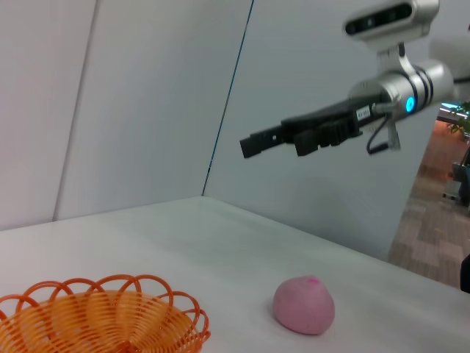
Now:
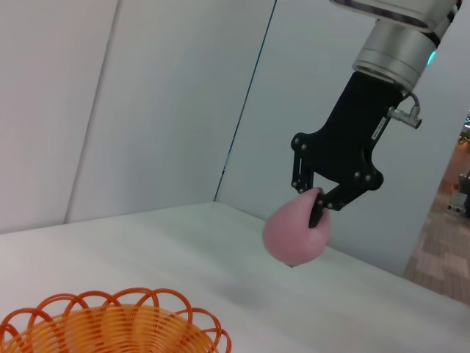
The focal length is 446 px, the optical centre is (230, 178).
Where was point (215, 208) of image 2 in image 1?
[203, 202]
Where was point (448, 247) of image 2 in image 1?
[443, 235]
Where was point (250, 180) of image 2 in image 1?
[236, 174]
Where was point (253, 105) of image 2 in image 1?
[236, 100]
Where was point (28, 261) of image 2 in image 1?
[18, 256]
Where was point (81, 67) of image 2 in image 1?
[62, 69]
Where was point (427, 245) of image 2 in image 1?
[422, 234]
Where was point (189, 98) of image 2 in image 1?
[172, 96]
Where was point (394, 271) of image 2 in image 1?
[378, 255]
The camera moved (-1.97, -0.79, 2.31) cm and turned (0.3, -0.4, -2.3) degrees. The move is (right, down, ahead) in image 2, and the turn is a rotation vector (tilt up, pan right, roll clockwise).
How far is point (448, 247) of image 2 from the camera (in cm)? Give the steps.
Match in image 1: (443, 235)
Lens distortion: small
Without the rotation = (443, 235) rotated by (-0.3, 0.4, 2.3) degrees = (444, 246)
Shift in x = 444 - 448 = -4 px, too small to triangulate
Depth ≈ 452.6 cm
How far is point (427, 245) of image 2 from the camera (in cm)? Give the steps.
Match in image 1: (422, 234)
Lens distortion: small
Without the rotation = (422, 234) rotated by (-0.3, 0.4, 2.3) degrees = (423, 244)
Shift in x = 423 - 427 = -4 px, too small to triangulate
Depth ≈ 432.1 cm
